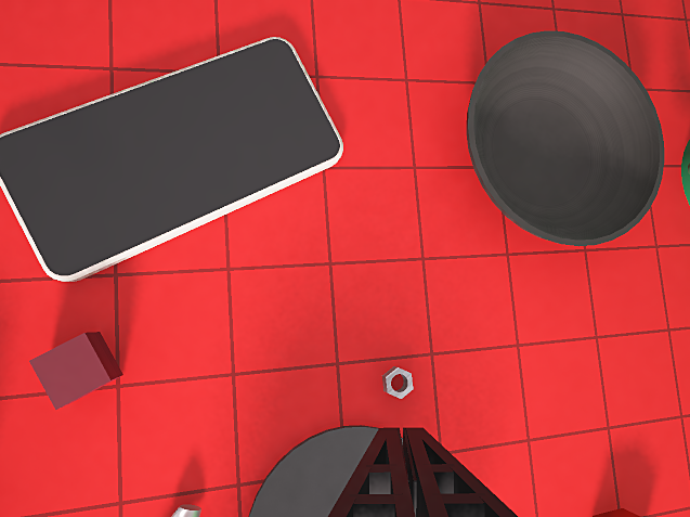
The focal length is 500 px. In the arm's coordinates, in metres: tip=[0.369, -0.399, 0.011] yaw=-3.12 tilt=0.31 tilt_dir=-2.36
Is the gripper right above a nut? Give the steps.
Nut: at (405, 386)
Spot straight below the gripper: (331, 393)
Error right in the image ≈ 0.034 m
Error up in the image ≈ 0.003 m
Image right, in the arm's axes = (cos(yaw), sin(yaw)) = (cos(-3.12), sin(-3.12)) = (-1.000, -0.022)
Image up, in the arm's axes = (-sin(yaw), cos(yaw)) = (0.022, -1.000)
Move = error right × image right + error up × image up = 0.034 × (-1.000, -0.022) + 0.003 × (0.022, -1.000) = (-0.034, -0.004) m
Target = tip + move = (0.369, -0.399) + (-0.034, -0.004) = (0.335, -0.403) m
Length of the move = √((-0.034)² + (-0.004)²) = 0.034 m
Lined up (within 0.02 m)? 0.034 ≥ 0.02, so no
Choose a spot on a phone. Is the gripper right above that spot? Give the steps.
Phone: at (163, 157)
Spot straight below the gripper: (331, 393)
Error right in the image ≈ -0.079 m
Error up in the image ≈ 0.107 m
Image right, in the arm's axes = (cos(yaw), sin(yaw)) = (cos(-3.12), sin(-3.12)) = (-1.000, -0.022)
Image up, in the arm's axes = (-sin(yaw), cos(yaw)) = (0.022, -1.000)
Move = error right × image right + error up × image up = -0.079 × (-1.000, -0.022) + 0.107 × (0.022, -1.000) = (0.081, -0.105) m
Target = tip + move = (0.369, -0.399) + (0.081, -0.105) = (0.450, -0.504) m
Length of the move = √(0.081² + (-0.105)²) = 0.133 m
Lined up (within 0.02 m)? 0.133 ≥ 0.02, so no
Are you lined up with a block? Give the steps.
Block: at (76, 369)
Spot straight below the gripper: (331, 393)
Error right in the image ≈ -0.104 m
Error up in the image ≈ 0.015 m
Image right, in the arm's axes = (cos(yaw), sin(yaw)) = (cos(-3.12), sin(-3.12)) = (-1.000, -0.022)
Image up, in the arm's axes = (-sin(yaw), cos(yaw)) = (0.022, -1.000)
Move = error right × image right + error up × image up = -0.104 × (-1.000, -0.022) + 0.015 × (0.022, -1.000) = (0.104, -0.013) m
Target = tip + move = (0.369, -0.399) + (0.104, -0.013) = (0.473, -0.412) m
Length of the move = √(0.104² + (-0.013)²) = 0.105 m
Lined up (within 0.02 m)? 0.105 ≥ 0.02, so no
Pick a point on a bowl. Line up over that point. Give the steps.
Bowl: at (564, 139)
Spot straight below the gripper: (331, 393)
Error right in the image ≈ 0.130 m
Error up in the image ≈ 0.134 m
Image right, in the arm's axes = (cos(yaw), sin(yaw)) = (cos(-3.12), sin(-3.12)) = (-1.000, -0.022)
Image up, in the arm's axes = (-sin(yaw), cos(yaw)) = (0.022, -1.000)
Move = error right × image right + error up × image up = 0.130 × (-1.000, -0.022) + 0.134 × (0.022, -1.000) = (-0.127, -0.137) m
Target = tip + move = (0.369, -0.399) + (-0.127, -0.137) = (0.242, -0.536) m
Length of the move = √((-0.127)² + (-0.137)²) = 0.187 m
Lined up before the move (within 0.02 m)? 0.187 ≥ 0.02, so no
